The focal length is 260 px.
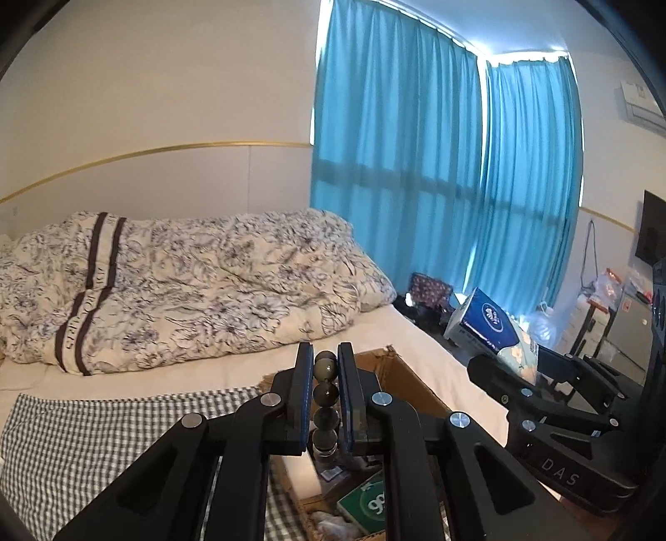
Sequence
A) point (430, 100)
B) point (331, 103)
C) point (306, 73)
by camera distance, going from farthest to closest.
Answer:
point (430, 100) > point (331, 103) > point (306, 73)

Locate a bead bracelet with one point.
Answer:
[325,399]

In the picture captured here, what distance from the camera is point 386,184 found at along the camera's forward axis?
1.54 metres

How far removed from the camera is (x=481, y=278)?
2086 millimetres

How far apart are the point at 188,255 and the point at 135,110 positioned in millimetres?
904

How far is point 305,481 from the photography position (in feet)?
0.75

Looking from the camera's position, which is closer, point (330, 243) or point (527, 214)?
point (330, 243)

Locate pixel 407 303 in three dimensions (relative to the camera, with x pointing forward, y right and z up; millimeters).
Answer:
(2020, 690, -145)

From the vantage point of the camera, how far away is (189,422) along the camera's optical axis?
6.1 centimetres

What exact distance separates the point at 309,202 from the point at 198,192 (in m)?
0.60

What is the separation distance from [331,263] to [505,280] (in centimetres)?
186.8

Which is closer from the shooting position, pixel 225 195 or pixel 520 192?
pixel 225 195

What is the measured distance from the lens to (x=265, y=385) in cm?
34.6

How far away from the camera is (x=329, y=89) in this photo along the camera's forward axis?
1162mm

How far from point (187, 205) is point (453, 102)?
6.595ft

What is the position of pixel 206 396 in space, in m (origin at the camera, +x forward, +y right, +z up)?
(0.466, -0.247, -0.235)

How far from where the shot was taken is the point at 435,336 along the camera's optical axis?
5.654 feet

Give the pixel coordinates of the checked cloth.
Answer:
[83,433]

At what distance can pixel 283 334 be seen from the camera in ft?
2.06
